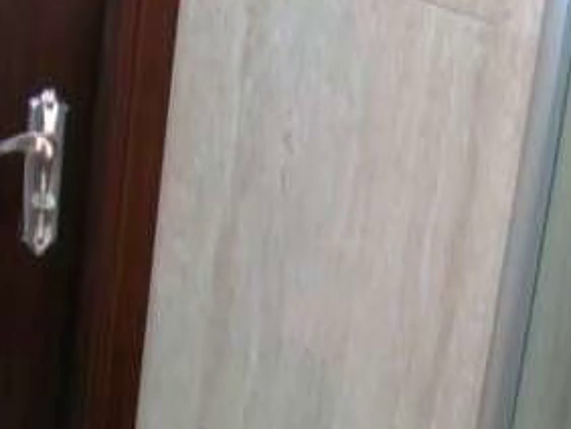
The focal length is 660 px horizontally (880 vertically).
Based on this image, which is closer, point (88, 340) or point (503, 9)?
point (88, 340)

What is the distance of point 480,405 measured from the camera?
3.005ft

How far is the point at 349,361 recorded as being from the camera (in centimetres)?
84.7

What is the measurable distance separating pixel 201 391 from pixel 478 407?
397 millimetres

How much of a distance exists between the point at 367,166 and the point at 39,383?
44.1 centimetres

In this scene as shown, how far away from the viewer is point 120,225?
2.382 feet

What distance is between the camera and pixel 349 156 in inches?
32.22

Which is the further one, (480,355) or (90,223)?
(480,355)

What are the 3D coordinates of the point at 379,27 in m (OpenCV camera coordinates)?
(0.116, -0.171, 0.814)

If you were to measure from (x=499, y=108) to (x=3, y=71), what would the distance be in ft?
2.01

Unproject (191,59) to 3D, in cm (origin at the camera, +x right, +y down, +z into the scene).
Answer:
(-10.3, -12.7, 74.6)

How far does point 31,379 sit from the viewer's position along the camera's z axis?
0.81m

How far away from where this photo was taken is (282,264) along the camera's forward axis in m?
0.80

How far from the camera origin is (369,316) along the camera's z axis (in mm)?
849

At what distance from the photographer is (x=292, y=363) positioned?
2.694 ft

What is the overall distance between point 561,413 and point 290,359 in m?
0.35

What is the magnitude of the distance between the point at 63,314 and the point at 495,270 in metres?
0.56

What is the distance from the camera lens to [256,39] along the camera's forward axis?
76.7 centimetres

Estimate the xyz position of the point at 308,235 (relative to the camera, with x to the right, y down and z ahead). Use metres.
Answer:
(0.029, 0.021, 0.810)

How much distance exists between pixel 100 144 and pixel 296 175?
22.4 cm
